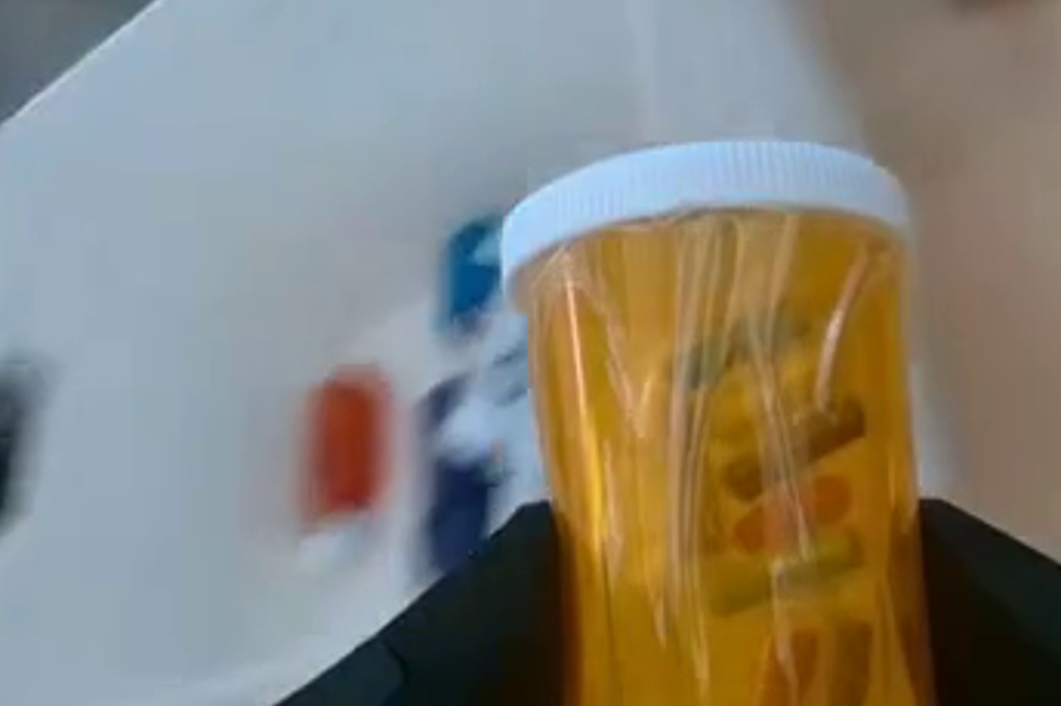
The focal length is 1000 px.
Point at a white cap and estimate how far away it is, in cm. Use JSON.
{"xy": [754, 171], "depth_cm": 9.0}
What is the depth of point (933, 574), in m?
0.094
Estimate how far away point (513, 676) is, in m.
0.076
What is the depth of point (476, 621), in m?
0.078
